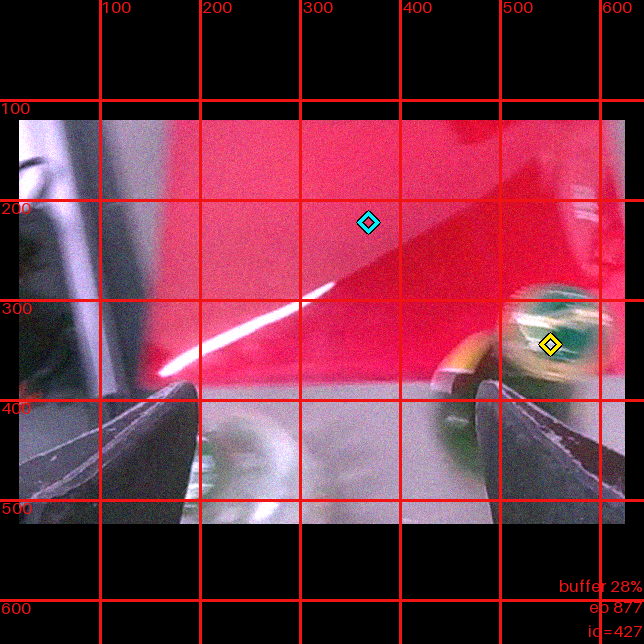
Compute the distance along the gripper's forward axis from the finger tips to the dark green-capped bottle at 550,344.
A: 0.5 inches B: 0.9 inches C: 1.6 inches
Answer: B
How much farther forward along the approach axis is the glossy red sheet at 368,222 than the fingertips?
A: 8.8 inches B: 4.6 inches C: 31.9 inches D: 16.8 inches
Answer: A
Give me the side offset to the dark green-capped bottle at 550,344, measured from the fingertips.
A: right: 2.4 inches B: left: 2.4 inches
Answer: A
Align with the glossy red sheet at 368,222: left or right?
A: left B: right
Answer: B
